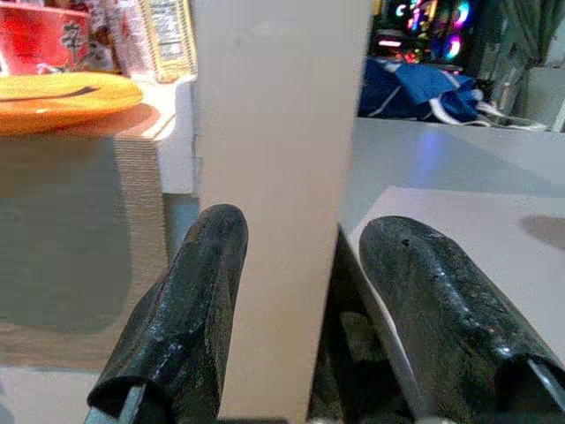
[INFO] distance camera to the white pillar at pixel 273,177 (cm): 23
[INFO] distance from camera to pixel 312,202 (cm): 24
[INFO] d(the white pillar at pixel 273,177, pixel 64,389) (cm): 29
